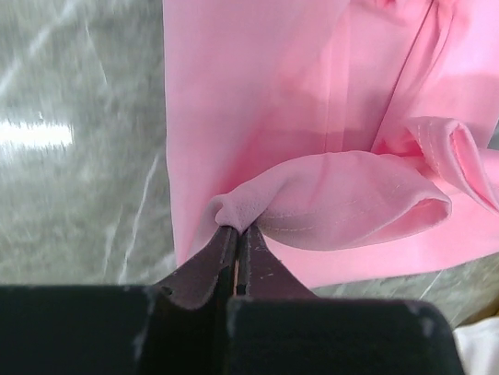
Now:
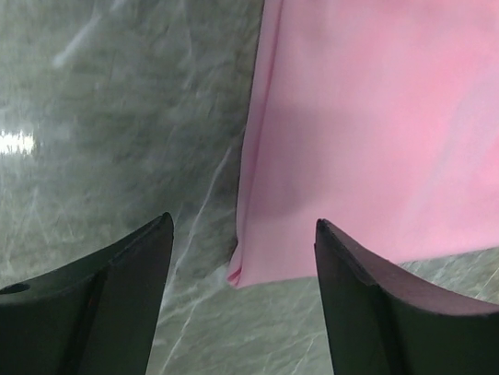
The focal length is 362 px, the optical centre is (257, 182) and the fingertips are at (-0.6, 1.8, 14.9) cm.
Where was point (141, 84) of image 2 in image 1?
[67, 111]
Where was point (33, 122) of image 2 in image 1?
out of view
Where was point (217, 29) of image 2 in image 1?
[126, 59]
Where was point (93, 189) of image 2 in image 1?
[41, 198]
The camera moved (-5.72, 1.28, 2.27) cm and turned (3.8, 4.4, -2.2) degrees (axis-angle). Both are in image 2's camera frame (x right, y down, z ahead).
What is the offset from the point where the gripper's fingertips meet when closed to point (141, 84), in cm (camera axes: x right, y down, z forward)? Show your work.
Same point in image 1: (67, 111)
Lens distortion: small
With the camera's turn undone = (67, 111) rotated by (-3.8, -4.4, 2.2) degrees = (35, 125)
Parallax in x = 35 - 141 = -106 px
Pixels from centre = 35 - 257 = -222 px
Depth = (focal length * move right - pixels from centre * move ahead) / parallax = (362 * (-5.72) - (-222) * 2.27) / (-106) = (-2070.64 - (-503.94)) / (-106) = -1566.7 / (-106) = 14.8 cm
Right of the camera = (x - centre x) * depth / focal length = (141 - 257) * 14.8 / 362 = -4.7 cm
Down from the camera = (y - centre y) * depth / focal length = (84 - 182) * 14.8 / 362 = -4.0 cm
From the fingertips = (right, down, depth) - fingertips = (-4.7, -4.0, 14.8) - (-0.6, 1.8, 14.9) = (-4.1, -5.8, -0.1) cm
Between the fingers? no
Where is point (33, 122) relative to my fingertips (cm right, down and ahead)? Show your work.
Same point in image 1: out of view, so can't triangulate
Depth: about 13.7 cm
Right of the camera = (x - centre x) * depth / focal length = (33 - 257) * 13.7 / 362 = -8.5 cm
Down from the camera = (y - centre y) * depth / focal length = (122 - 182) * 13.7 / 362 = -2.3 cm
From the fingertips = (right, down, depth) - fingertips = (-8.5, -2.3, 13.7) - (-0.6, 1.8, 14.9) = (-7.9, -4.1, -1.2) cm
Between the fingers? no
